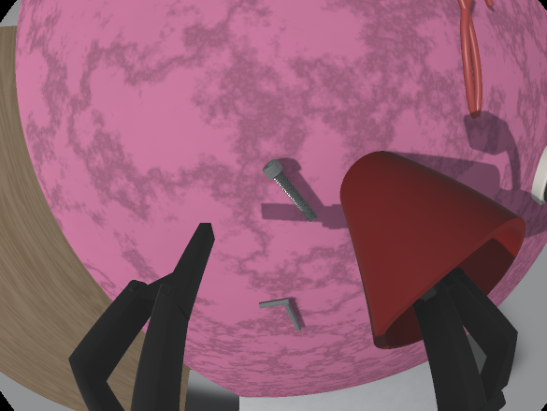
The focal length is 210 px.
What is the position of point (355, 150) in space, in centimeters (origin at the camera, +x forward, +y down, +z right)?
(10.2, -3.0, 4.4)

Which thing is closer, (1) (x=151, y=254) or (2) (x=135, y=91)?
(2) (x=135, y=91)

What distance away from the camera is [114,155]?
0.320 feet

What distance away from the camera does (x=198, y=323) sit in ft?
0.65

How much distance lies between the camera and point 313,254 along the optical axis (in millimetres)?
141

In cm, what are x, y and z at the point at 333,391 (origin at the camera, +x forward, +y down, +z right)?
(65.0, 85.5, 26.9)

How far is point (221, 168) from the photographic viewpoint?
106mm

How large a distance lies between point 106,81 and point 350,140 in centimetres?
14.0

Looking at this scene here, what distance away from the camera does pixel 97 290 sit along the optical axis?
0.39 meters

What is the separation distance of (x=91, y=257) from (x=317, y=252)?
21.4cm

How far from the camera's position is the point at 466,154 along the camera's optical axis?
100mm

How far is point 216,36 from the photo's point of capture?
7.0cm

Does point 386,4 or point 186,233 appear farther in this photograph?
point 186,233

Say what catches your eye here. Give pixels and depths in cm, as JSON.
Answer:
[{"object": "hex key", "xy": [288, 307], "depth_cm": 17.0}, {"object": "cup", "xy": [420, 238], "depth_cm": 4.5}, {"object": "bolt", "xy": [288, 188], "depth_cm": 10.5}]

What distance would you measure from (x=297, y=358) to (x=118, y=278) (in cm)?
28.8

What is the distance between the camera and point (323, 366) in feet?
1.06

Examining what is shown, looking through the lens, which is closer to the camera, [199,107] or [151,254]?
[199,107]

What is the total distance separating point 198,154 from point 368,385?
1136mm
